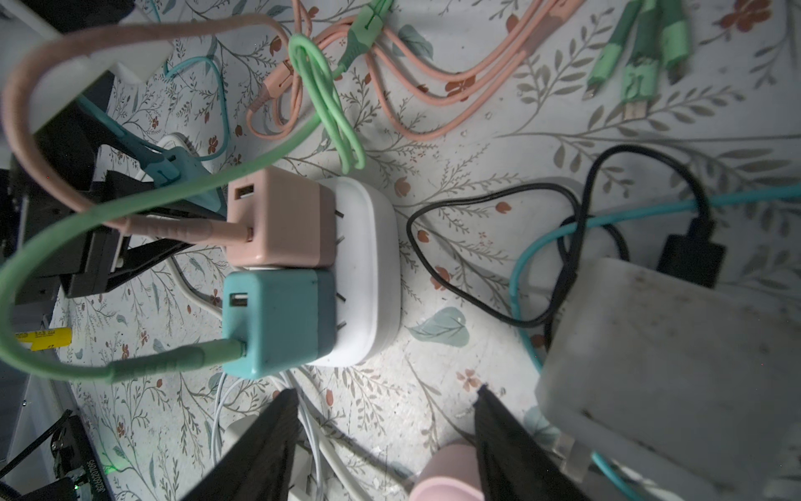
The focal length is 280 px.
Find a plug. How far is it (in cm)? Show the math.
Location: (279, 202)
Edges: (228, 215), (334, 217)
Size in the image = sqrt((334 - 228)^2 + (217 - 215)^2) = 106 px
True size: about 5.0 cm
Depth = focal length * true size / size in the image = 280 * 5.0 / 106 = 13.2 cm
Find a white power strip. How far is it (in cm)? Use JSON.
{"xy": [368, 254], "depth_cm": 14.4}
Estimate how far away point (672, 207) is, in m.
0.104
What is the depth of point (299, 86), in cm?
21.8
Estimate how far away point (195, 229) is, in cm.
9.6
